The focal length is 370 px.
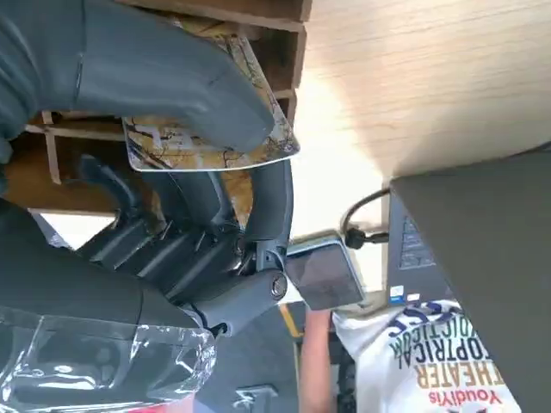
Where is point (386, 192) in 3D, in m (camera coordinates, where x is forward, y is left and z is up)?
(0.376, -0.111, 0.014)

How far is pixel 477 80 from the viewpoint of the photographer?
0.283 meters

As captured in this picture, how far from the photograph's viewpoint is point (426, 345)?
2.559ft

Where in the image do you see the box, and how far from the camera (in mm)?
[273, 18], 159 mm

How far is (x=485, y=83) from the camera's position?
0.285 meters

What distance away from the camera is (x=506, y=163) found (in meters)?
0.337

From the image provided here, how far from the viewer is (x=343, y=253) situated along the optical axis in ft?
1.421

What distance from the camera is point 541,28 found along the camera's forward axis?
25.6 centimetres

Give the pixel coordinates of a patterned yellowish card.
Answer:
[202, 161]

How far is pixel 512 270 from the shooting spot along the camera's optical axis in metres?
0.222

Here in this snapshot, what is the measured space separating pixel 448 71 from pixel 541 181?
116 millimetres

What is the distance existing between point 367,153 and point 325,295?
236 millimetres

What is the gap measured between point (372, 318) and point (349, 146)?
2.029 feet

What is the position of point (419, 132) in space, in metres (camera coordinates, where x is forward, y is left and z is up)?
(0.321, -0.122, 0.063)

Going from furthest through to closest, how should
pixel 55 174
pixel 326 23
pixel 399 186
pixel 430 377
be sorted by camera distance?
1. pixel 430 377
2. pixel 399 186
3. pixel 326 23
4. pixel 55 174

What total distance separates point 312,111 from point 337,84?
2.9cm

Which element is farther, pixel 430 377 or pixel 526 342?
pixel 430 377

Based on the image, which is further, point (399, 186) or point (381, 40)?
point (399, 186)

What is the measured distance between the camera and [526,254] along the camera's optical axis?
23.1 centimetres
